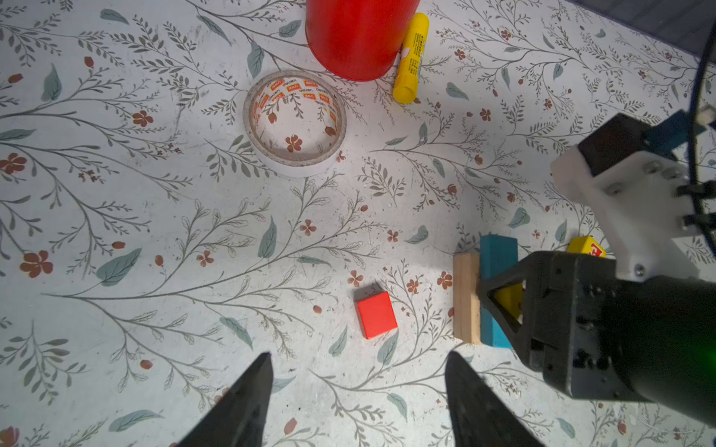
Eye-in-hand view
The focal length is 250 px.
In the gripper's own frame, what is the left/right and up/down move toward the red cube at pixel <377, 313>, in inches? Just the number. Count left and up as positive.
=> -0.8, -3.0
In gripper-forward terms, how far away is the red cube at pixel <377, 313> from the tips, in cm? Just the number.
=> 10.1
